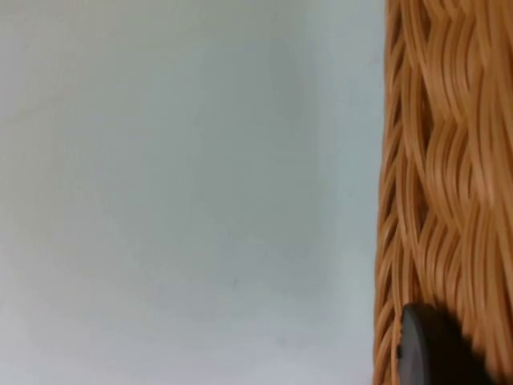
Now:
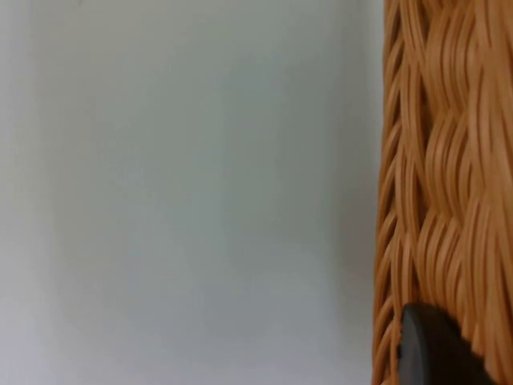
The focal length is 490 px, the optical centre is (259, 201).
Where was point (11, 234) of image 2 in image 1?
out of view
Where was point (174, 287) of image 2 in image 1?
out of view
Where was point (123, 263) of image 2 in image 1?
out of view
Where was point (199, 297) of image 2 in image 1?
out of view
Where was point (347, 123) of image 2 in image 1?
out of view
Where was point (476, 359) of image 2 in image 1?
on the gripper
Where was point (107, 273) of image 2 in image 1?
out of view
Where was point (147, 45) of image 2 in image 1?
out of view
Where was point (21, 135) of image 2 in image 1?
out of view
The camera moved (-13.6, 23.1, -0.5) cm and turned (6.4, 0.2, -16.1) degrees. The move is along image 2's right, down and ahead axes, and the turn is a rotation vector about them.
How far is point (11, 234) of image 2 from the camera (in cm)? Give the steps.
Match in image 1: out of view, so can't triangulate
Estimated depth: about 27.5 cm
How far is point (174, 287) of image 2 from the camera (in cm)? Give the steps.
Match in image 1: out of view, so can't triangulate
Estimated depth: about 30.3 cm
